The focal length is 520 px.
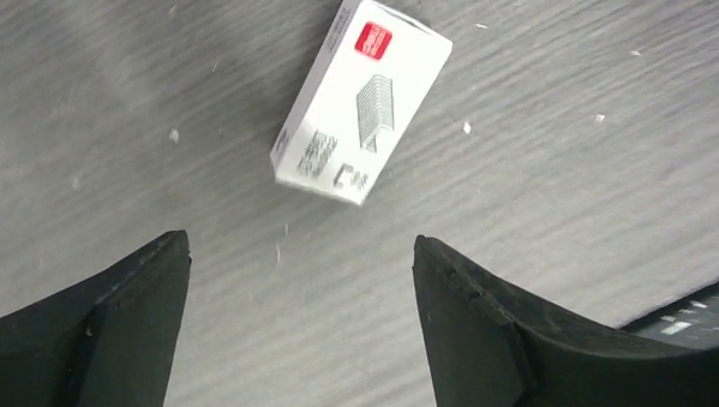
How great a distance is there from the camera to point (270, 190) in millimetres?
170

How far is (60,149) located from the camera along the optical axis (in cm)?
14.6

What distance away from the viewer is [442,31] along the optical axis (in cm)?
15.8

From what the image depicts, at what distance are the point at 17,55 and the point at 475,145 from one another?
143 millimetres

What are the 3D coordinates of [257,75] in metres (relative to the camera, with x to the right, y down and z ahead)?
(-0.030, -0.038, 0.150)

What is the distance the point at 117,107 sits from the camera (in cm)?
14.4

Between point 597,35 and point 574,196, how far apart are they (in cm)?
6.0

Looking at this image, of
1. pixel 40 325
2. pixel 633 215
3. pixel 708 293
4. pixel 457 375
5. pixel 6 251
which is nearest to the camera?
pixel 40 325

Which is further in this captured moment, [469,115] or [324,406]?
[324,406]

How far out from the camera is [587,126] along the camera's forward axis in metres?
0.188

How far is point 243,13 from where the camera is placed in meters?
0.140

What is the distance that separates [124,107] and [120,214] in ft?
0.120

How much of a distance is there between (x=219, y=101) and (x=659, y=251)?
0.190m

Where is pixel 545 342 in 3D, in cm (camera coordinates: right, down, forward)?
(2.5, 1.9, 7.4)

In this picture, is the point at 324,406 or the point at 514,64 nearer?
the point at 514,64

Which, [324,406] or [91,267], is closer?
[91,267]

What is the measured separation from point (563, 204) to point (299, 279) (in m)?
0.103

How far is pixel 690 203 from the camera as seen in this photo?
0.219m

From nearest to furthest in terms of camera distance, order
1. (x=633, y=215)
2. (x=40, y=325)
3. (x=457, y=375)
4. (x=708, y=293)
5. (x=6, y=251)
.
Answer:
(x=40, y=325) → (x=457, y=375) → (x=6, y=251) → (x=633, y=215) → (x=708, y=293)

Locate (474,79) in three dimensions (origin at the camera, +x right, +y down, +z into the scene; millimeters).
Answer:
(36, -40, 168)

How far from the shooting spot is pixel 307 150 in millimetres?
148

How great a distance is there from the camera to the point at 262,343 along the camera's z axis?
20.2 centimetres

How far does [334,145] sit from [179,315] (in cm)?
6.4
